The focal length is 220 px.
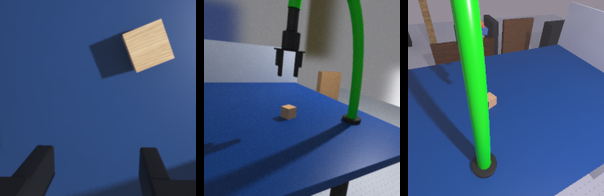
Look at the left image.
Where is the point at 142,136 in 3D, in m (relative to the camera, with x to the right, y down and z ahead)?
(0.072, 0.062, 0.354)

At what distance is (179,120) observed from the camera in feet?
1.126

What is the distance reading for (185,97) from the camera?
1.101 ft

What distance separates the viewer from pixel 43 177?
12.4cm

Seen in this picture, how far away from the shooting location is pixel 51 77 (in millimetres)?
350

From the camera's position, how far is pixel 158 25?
0.271 meters

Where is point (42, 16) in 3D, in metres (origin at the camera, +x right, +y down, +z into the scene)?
(-0.081, -0.120, 0.335)

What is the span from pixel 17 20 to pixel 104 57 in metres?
0.139

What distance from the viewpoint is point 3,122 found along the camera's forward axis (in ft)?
1.220

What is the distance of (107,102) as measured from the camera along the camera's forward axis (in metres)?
0.349

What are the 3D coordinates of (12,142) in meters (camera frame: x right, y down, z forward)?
(-0.139, 0.073, 0.377)

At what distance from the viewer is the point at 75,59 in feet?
1.120

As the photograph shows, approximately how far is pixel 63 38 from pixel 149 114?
0.177 metres

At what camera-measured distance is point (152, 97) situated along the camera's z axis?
0.340 metres
